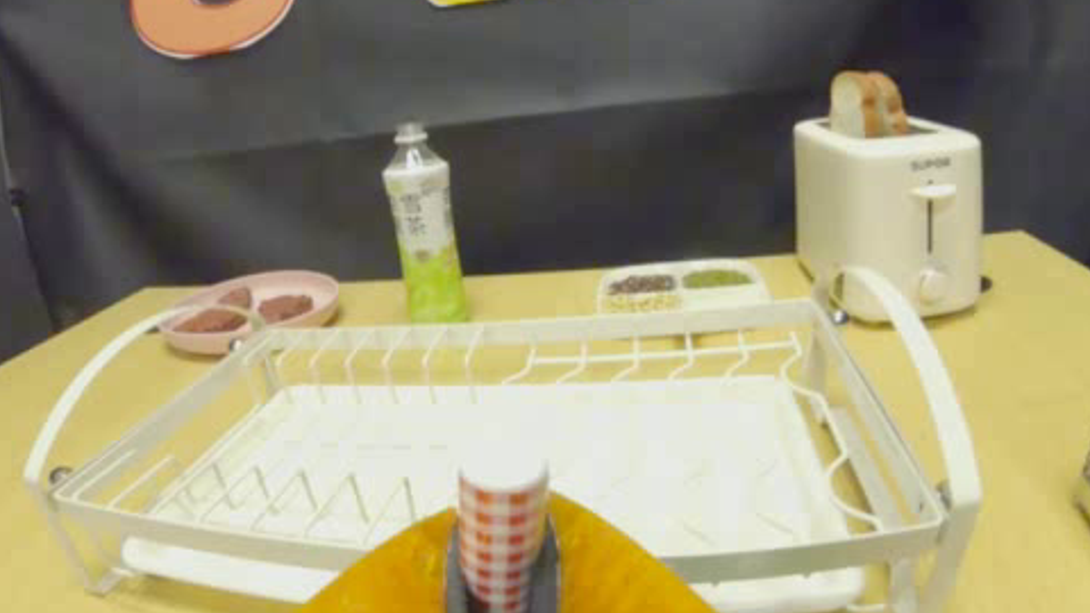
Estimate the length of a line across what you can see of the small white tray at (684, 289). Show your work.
Real span ≈ 16.3 cm
Edges: (599, 293), (762, 278)
Span in pixels = √((762 - 599)² + (293 - 278)²) = 164 px
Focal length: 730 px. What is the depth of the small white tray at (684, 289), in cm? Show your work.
Depth = focal length × real span / span in pixels = 730 × 16.3 / 164 = 72.6 cm
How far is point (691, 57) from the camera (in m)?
0.845
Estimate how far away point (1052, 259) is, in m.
0.614
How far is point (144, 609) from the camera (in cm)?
27.6
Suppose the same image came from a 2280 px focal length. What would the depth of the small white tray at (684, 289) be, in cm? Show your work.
Depth = focal length × real span / span in pixels = 2280 × 16.3 / 164 = 226.6 cm
